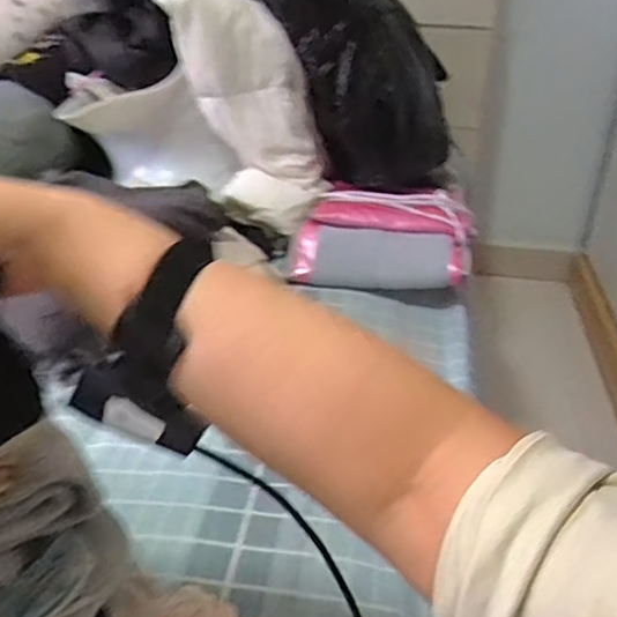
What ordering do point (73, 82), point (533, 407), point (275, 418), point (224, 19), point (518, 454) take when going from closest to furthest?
point (518, 454) < point (275, 418) < point (224, 19) < point (73, 82) < point (533, 407)

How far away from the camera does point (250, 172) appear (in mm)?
1017

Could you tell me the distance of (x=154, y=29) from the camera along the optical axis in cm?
103.2

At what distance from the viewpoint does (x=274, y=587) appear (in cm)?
54.3

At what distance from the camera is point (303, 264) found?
938 mm

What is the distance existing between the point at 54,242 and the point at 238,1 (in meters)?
0.727

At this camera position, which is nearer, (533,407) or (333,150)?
(333,150)

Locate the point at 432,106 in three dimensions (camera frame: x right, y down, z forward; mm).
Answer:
(216, -350, 1114)

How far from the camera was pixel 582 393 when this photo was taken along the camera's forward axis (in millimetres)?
1624

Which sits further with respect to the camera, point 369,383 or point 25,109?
point 25,109

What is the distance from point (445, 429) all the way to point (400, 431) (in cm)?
2.0

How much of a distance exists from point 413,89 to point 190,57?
355 millimetres

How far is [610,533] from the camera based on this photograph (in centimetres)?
21.9

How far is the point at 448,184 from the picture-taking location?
129.0 centimetres

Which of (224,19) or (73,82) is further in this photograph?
(73,82)

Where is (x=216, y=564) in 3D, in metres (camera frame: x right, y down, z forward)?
(-0.077, 0.216, 0.559)

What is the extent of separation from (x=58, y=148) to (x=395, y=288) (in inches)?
22.88

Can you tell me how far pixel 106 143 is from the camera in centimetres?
109.3

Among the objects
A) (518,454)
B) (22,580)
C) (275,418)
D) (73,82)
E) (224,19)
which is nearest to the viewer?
(518,454)

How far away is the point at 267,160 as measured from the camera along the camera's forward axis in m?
1.011

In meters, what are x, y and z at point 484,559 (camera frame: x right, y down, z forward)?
(0.063, 0.090, 0.234)

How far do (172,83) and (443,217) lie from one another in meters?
0.460

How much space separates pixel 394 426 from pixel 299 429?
0.144 feet
